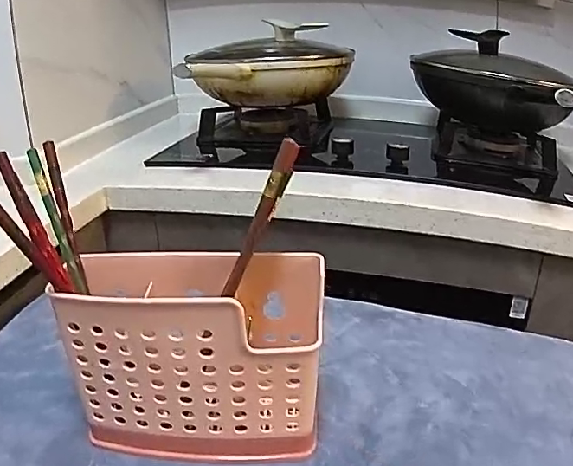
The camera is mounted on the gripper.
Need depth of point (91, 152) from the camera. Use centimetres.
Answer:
about 100.7 centimetres
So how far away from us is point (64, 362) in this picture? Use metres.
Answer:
about 0.490 metres
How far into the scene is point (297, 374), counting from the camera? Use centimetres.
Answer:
about 35.2 centimetres
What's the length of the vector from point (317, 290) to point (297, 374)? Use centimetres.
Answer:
about 6.1 centimetres
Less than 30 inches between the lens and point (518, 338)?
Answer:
yes
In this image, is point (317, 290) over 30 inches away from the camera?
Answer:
no
